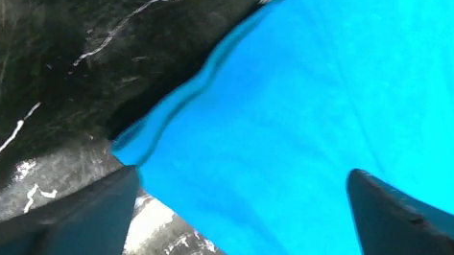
- How far do I shift left or right to line up with the teal cloth seen at (x=386, y=66)?
- Right by 4in
- Would the hand remain short of the teal cloth seen at (x=386, y=66) following a 2in forward move along its axis?
- Yep
